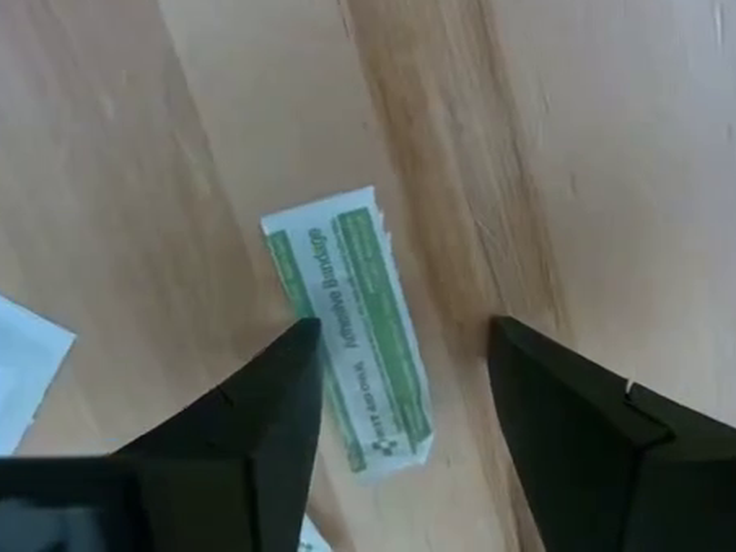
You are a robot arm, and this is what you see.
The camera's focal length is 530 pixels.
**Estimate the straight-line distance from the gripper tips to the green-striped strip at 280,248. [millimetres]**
Something like 38 millimetres.

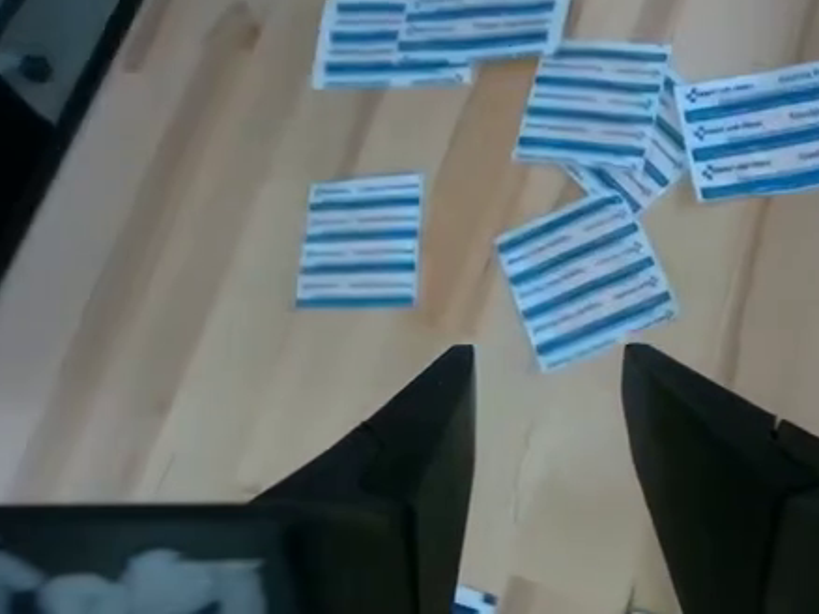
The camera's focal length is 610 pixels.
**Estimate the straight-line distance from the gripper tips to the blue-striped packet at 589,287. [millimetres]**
Something like 147 millimetres.

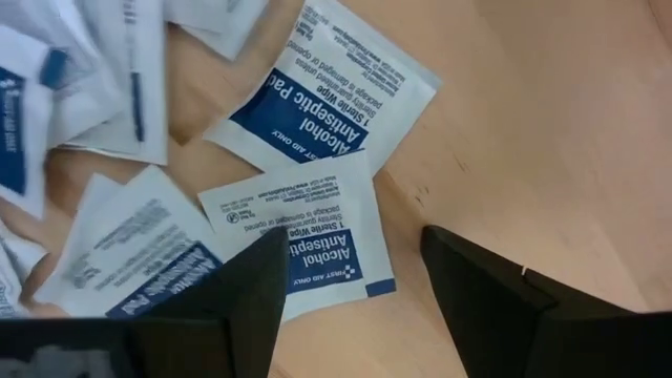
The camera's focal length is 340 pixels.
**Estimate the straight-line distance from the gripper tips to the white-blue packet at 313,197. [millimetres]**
Something like 30 millimetres.

